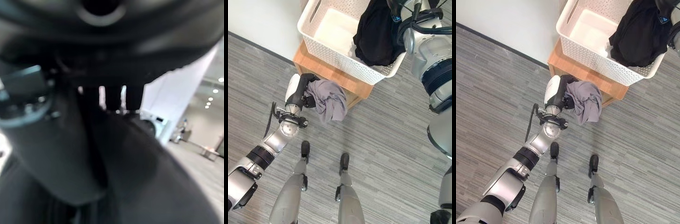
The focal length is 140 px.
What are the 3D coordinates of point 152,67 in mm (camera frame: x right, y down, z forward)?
(19, -20, 65)

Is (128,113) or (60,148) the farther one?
(128,113)

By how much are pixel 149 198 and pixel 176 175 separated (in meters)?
0.019

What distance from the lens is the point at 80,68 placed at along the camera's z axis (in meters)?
0.064

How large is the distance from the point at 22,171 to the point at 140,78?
8.3 cm

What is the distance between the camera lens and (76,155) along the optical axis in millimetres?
69

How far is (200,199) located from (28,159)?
3.28 inches

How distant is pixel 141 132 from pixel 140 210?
0.138 ft

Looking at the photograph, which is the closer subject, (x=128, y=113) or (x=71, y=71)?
(x=71, y=71)

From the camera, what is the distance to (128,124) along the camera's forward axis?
0.090 meters

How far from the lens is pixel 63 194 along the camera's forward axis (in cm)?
7.5

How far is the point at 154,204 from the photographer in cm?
6.0

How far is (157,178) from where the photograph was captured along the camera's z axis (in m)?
0.067

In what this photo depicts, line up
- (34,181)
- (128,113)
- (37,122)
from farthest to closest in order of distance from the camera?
(128,113)
(34,181)
(37,122)

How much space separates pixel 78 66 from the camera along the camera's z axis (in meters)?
0.064

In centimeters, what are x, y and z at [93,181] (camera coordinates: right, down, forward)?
(-1.0, 3.8, 7.6)

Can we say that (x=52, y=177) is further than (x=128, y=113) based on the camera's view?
No

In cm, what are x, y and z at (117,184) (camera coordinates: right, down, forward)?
(0.3, 3.5, 6.7)

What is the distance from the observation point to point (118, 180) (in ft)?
0.220

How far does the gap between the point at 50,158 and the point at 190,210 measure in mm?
67

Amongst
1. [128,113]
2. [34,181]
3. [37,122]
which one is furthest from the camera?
[128,113]

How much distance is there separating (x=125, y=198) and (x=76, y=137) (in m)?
0.037

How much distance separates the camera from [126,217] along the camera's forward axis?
0.201 ft
